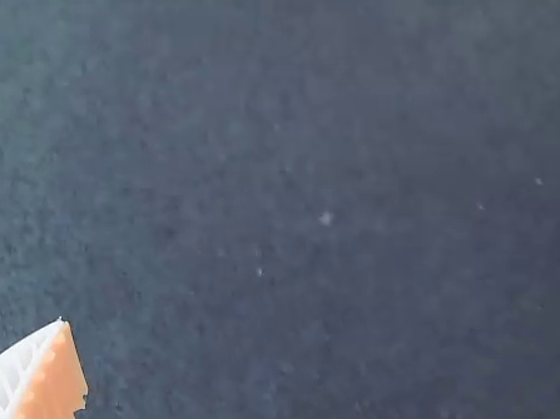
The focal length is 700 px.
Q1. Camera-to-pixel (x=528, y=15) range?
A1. approximately 311 mm

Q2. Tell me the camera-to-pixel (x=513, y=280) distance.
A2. approximately 276 mm

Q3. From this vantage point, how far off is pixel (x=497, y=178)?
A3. approximately 290 mm

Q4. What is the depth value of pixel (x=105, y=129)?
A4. approximately 330 mm

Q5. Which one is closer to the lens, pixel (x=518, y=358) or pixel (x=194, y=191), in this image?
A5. pixel (x=518, y=358)

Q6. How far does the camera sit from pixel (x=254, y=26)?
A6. approximately 332 mm

